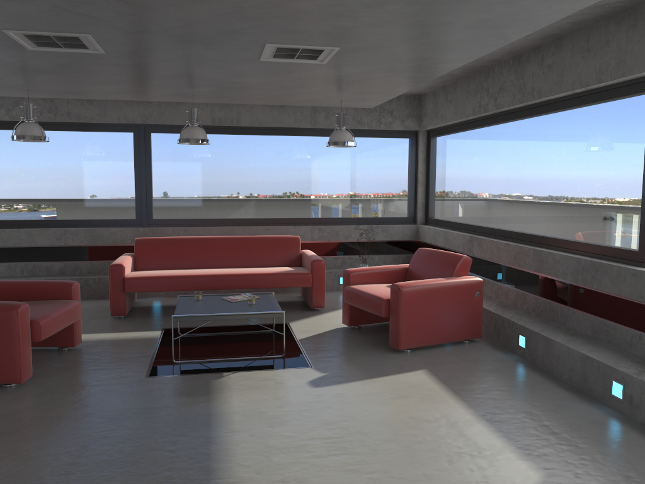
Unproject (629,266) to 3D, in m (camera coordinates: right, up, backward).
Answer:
(2.47, -0.20, -4.49)

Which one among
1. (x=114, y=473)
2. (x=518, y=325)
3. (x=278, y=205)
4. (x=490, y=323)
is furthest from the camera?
(x=278, y=205)

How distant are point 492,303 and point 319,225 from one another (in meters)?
3.32

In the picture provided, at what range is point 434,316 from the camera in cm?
544

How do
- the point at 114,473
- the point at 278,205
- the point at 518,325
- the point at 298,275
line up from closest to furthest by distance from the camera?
the point at 114,473
the point at 518,325
the point at 298,275
the point at 278,205

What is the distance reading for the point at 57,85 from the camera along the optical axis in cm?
594

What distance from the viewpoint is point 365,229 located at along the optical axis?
346 inches

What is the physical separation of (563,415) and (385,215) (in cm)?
536

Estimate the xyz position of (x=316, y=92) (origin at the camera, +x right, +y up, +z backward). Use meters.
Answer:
(-0.07, 1.69, -6.35)

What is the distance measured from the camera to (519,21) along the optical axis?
3.54 m

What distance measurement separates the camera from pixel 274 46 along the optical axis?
13.9ft

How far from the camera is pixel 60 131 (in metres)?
7.93

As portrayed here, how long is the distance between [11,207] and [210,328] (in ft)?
12.6

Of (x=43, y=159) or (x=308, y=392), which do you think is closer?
(x=308, y=392)

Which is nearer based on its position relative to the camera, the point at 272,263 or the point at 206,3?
the point at 206,3

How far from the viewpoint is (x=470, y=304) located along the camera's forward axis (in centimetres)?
563

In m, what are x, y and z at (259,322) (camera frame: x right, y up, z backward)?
(-0.74, -0.94, -6.53)

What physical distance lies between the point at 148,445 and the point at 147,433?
185 mm

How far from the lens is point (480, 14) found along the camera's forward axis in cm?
339

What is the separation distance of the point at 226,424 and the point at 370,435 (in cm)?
97

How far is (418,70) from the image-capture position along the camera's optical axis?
5093 mm

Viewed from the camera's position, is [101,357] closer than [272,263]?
Yes

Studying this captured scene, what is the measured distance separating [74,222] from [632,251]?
23.1ft
